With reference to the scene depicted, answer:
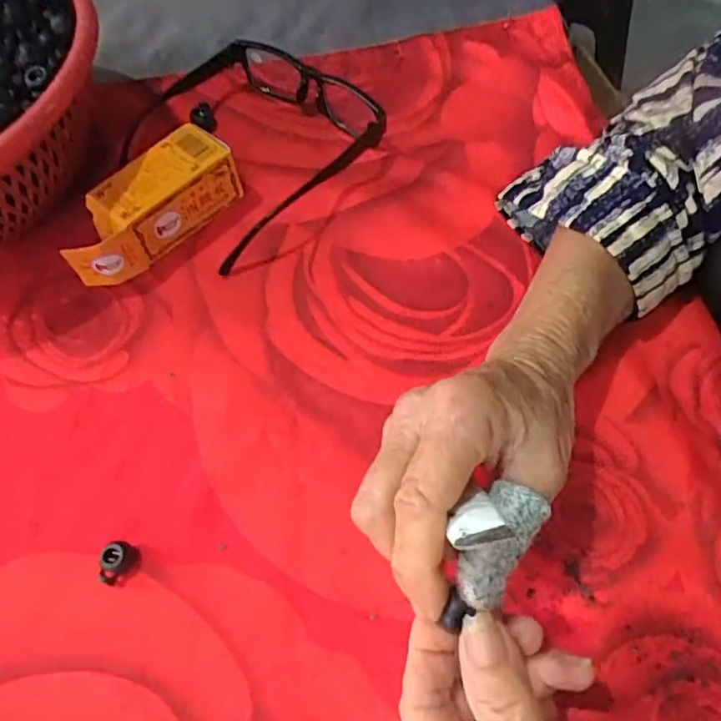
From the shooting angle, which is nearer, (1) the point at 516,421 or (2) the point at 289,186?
(1) the point at 516,421

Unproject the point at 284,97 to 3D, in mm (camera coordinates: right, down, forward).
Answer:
(-55, -191, 425)

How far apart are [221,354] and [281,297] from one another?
0.160 ft

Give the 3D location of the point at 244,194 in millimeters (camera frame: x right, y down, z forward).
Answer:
(-75, -108, 379)

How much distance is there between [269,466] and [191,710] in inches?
4.32

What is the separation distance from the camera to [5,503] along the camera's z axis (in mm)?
297

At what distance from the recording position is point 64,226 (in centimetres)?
38.6

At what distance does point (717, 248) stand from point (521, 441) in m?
0.17

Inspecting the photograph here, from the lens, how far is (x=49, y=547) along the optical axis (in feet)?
0.94

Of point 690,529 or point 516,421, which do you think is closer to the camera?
point 516,421

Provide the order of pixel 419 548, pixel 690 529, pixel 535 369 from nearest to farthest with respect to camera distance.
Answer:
1. pixel 419 548
2. pixel 535 369
3. pixel 690 529

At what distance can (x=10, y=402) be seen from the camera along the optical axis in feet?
1.06

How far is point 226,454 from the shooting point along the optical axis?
0.30 m

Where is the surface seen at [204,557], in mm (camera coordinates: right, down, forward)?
(-74, 93, 278)

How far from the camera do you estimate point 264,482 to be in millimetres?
291

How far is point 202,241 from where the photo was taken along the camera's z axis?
371 millimetres

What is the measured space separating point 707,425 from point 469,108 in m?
0.26

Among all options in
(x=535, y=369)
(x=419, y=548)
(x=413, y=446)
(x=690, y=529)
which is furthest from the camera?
(x=690, y=529)

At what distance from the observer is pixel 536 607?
26.0cm

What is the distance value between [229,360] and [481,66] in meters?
0.28

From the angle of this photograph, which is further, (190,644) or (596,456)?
(596,456)

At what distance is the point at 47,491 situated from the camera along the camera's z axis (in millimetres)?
299

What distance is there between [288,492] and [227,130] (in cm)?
26.1
